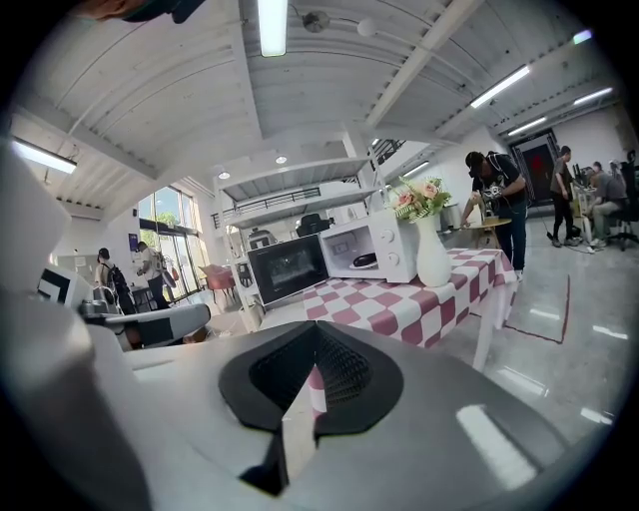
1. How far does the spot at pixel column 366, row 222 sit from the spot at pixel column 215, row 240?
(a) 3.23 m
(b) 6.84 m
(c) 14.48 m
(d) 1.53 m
(b) 6.84 m
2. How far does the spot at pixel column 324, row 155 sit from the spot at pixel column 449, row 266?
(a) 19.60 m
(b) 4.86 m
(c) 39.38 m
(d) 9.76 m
(b) 4.86 m
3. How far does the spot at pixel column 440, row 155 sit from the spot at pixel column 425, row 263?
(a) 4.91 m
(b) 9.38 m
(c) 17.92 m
(a) 4.91 m
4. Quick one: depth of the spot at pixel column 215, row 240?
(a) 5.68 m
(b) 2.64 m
(a) 5.68 m
